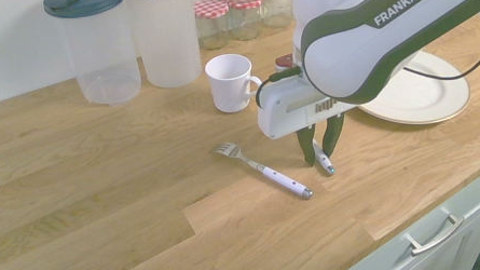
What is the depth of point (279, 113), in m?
0.570
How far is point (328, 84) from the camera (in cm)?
42.2
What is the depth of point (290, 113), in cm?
58.1
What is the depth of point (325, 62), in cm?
41.0
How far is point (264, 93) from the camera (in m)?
0.558
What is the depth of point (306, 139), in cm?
63.7
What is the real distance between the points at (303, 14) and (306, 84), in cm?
10.2
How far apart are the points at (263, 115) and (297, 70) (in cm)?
7.5
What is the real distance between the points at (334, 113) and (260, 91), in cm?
13.4
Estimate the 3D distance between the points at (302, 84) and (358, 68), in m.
0.178
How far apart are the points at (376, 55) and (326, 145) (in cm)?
33.3
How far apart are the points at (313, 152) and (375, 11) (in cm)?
33.6
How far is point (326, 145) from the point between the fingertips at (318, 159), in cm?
2.6
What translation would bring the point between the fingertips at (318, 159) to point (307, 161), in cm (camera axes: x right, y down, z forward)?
-1.9, 0.0, -2.2
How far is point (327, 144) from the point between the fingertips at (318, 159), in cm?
2.9
